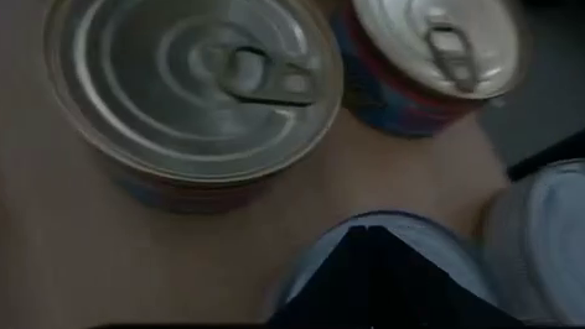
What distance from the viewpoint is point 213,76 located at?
12.2cm

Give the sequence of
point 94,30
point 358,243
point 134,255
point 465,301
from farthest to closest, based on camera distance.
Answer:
point 134,255 > point 94,30 > point 358,243 > point 465,301

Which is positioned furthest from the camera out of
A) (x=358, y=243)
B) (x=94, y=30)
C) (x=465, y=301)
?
(x=94, y=30)

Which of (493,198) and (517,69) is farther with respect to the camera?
(493,198)

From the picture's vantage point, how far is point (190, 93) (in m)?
0.12

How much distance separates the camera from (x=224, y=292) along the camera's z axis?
0.451ft

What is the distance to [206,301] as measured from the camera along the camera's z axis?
13.5 centimetres

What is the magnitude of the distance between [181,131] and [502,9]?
154mm

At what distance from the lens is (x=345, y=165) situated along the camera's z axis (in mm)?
172

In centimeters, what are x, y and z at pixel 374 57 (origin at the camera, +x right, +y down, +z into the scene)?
(3.1, -4.1, 15.1)

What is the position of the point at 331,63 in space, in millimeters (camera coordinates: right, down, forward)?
(13, -34, 136)

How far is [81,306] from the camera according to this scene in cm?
12.7

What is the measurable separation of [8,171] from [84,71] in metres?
0.05

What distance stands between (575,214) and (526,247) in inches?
1.37

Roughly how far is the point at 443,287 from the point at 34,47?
163 millimetres

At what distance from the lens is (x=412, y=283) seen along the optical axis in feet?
0.23

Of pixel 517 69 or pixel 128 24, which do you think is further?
pixel 517 69

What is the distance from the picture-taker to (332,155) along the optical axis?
172 mm

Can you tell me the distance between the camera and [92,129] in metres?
0.11

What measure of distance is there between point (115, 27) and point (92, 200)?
0.190ft

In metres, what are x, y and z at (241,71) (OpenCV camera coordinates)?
(-0.015, -0.028, 0.125)

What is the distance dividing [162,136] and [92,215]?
1.97 inches

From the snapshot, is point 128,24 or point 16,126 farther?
point 16,126
